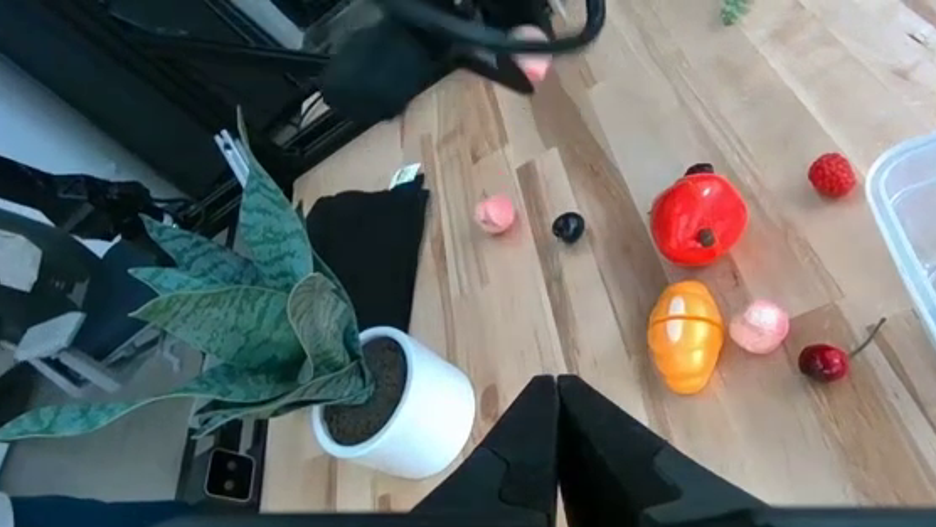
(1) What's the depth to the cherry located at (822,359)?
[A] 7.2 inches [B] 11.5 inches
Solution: [B]
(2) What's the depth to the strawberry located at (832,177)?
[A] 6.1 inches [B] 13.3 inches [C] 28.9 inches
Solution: [B]
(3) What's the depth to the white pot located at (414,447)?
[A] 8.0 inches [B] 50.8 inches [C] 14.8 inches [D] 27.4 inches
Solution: [C]
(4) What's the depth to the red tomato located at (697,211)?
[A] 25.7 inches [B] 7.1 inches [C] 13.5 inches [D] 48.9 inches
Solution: [C]
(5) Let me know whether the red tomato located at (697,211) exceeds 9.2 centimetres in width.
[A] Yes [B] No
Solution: [B]
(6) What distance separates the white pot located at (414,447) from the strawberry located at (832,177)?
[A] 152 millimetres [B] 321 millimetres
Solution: [B]
